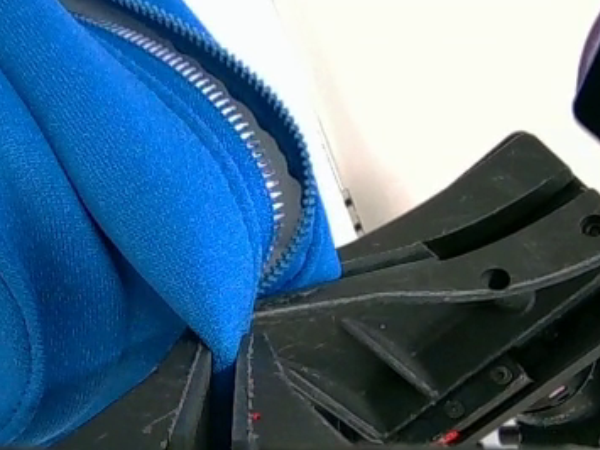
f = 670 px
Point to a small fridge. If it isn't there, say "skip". skip
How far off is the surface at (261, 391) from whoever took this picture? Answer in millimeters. 103
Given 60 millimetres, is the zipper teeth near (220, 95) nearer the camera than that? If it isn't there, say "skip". No
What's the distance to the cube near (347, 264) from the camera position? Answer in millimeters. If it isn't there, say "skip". skip
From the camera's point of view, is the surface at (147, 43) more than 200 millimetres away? No
